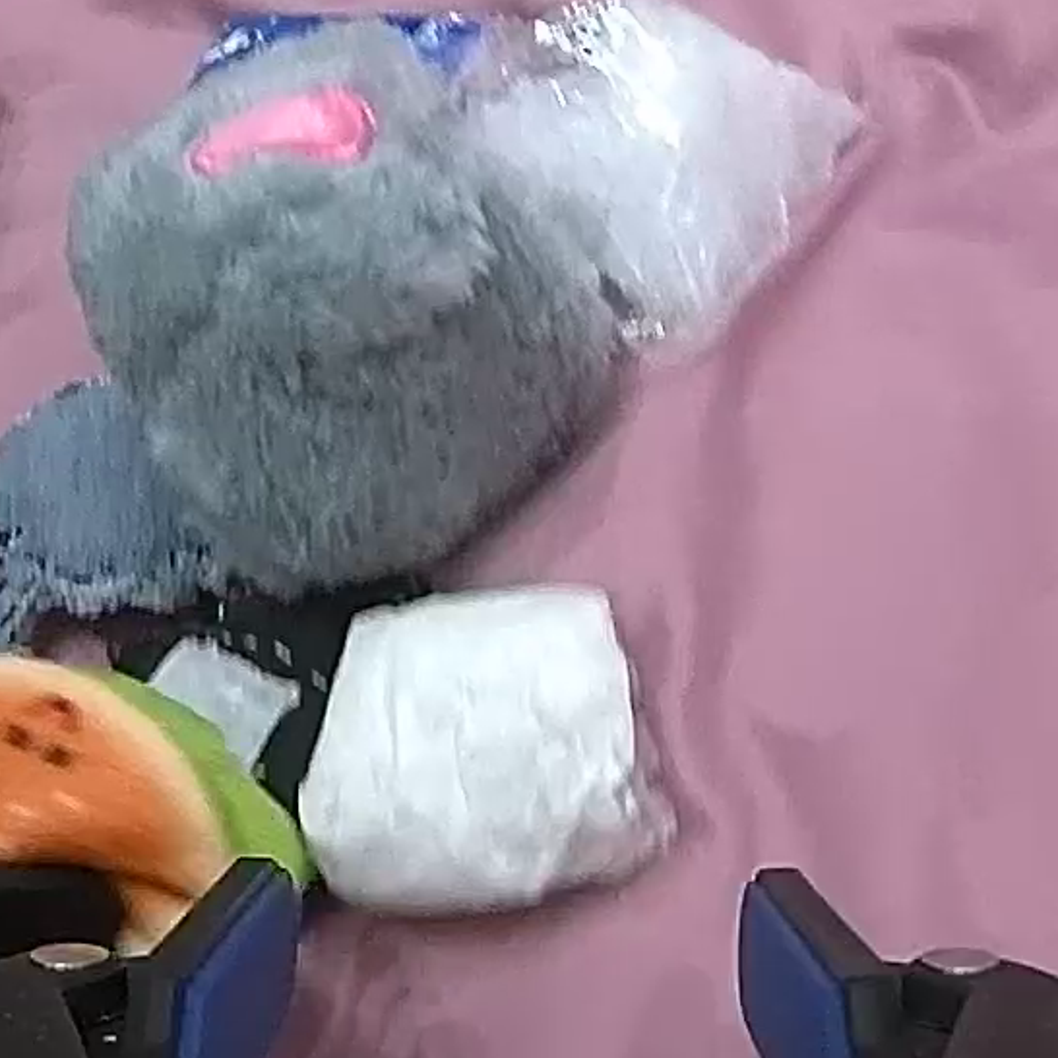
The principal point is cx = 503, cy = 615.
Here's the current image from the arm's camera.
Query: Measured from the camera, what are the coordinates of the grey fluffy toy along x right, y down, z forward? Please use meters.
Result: (-0.022, -0.029, 0.191)
